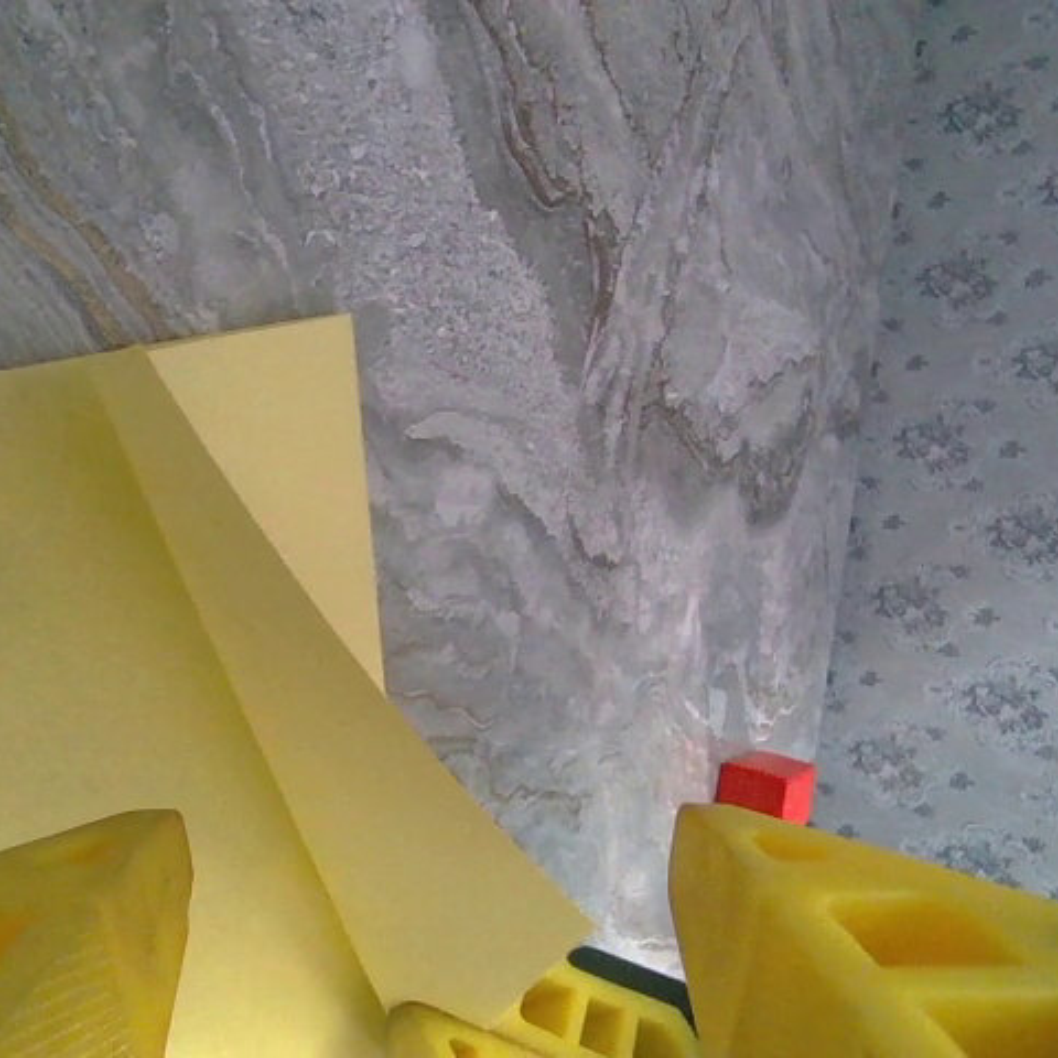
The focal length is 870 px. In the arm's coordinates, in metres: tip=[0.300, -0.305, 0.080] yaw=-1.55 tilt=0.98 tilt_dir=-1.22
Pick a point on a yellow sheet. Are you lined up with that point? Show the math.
Yellow sheet: pixel (29, 673)
Spot straight below the gripper: (146, 746)
Offset right in the image: about -0.014 m
Offset up in the image: about 0.014 m
Image right, in the arm's axes = (cos(yaw), sin(yaw)) = (cos(-1.55), sin(-1.55)) = (0.021, -1.000)
Image up, in the arm's axes = (-sin(yaw), cos(yaw)) = (1.000, 0.021)
Move = offset right * image right + offset up * image up = -0.014 * (0.021, -1.000) + 0.014 * (1.000, 0.021) = (0.014, 0.014) m
New position = tip + move = (0.300, -0.305) + (0.014, 0.014) = (0.314, -0.291) m
Length of the move = sqrt(0.014^2 + 0.014^2) = 0.01980 m
Lined up (within 0.02 m)? 0.01980 < 0.02, so yes
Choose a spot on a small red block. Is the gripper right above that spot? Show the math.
Small red block: pixel (772, 783)
Spot straight below the gripper: (146, 746)
Offset right in the image: about 0.318 m
Offset up in the image: about -0.131 m
Image right, in the arm's axes = (cos(yaw), sin(yaw)) = (cos(-1.55), sin(-1.55)) = (0.021, -1.000)
Image up, in the arm's axes = (-sin(yaw), cos(yaw)) = (1.000, 0.021)
Move = offset right * image right + offset up * image up = 0.318 * (0.021, -1.000) + (-0.131) * (1.000, 0.021) = (-0.124, -0.321) m
New position = tip + move = (0.300, -0.305) + (-0.124, -0.321) = (0.176, -0.626) m
Length of the move = sqrt((-0.124)^2 + (-0.321)^2) = 0.344 m
Lined up (within 0.02 m)? 0.344 >= 0.02, so no
